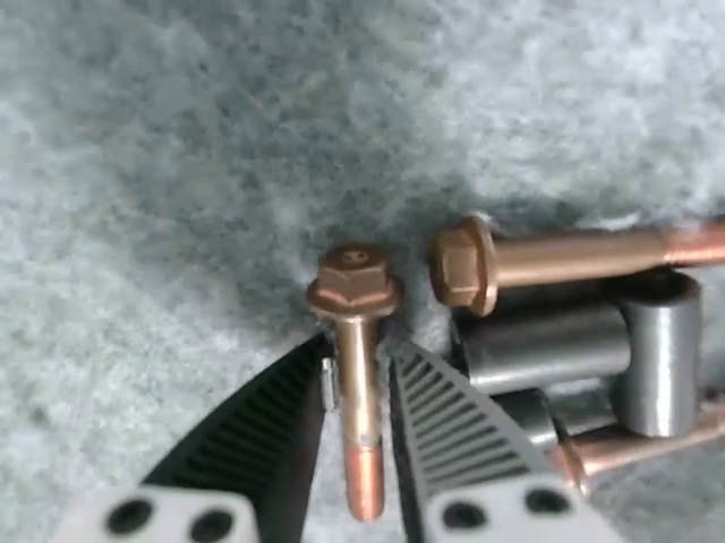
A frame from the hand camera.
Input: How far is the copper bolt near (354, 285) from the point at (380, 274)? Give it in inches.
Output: about 0.2 in
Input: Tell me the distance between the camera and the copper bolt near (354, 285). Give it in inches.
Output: about 3.8 in
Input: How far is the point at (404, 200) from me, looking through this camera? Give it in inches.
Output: about 3.9 in
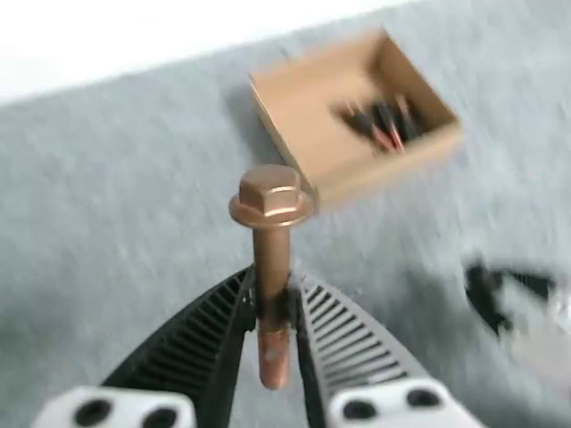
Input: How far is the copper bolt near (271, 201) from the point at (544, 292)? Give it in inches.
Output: about 10.0 in
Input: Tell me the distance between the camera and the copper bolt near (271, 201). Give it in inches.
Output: about 3.9 in
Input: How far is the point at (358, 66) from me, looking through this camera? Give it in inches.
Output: about 17.8 in
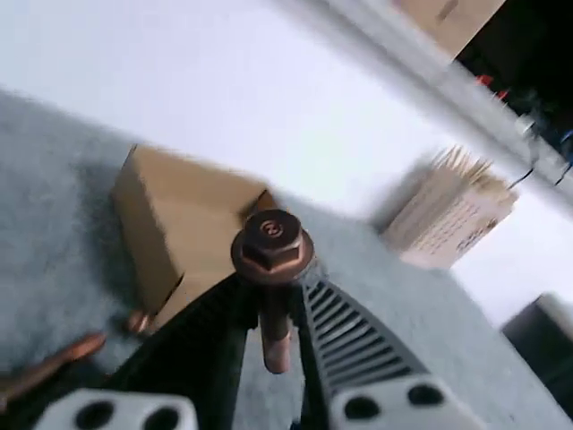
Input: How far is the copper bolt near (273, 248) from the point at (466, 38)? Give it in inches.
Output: about 22.0 in
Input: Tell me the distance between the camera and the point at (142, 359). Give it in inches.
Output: about 3.6 in
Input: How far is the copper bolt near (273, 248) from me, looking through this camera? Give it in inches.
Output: about 4.4 in
